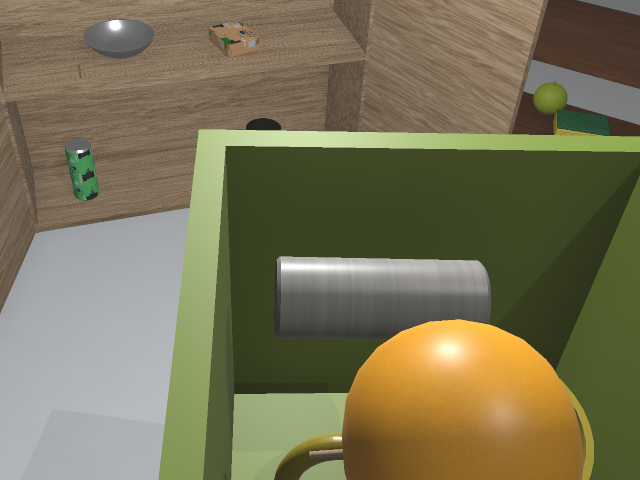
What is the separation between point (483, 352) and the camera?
20.8cm

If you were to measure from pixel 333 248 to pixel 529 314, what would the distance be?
4.45 inches

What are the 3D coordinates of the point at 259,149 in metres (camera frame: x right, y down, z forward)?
(-0.025, -0.037, 0.303)

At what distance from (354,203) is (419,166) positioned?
33 millimetres

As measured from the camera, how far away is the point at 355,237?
0.339m

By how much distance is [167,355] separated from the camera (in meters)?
1.353

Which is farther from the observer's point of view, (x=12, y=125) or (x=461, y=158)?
(x=12, y=125)

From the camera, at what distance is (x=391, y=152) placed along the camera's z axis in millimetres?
308

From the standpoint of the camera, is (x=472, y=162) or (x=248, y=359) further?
(x=248, y=359)

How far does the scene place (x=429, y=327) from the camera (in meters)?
0.225

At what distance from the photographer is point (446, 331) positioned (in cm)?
21.9

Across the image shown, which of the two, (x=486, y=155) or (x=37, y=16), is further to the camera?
(x=37, y=16)

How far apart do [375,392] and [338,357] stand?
186 mm

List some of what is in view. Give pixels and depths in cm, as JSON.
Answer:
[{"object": "cylinder", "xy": [374, 296], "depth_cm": 28.9}]

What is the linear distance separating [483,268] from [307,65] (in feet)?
4.164

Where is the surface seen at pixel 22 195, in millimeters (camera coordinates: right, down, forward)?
(-589, -88, 1482)

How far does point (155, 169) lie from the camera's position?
173.2 cm

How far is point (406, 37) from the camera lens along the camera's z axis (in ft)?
4.730
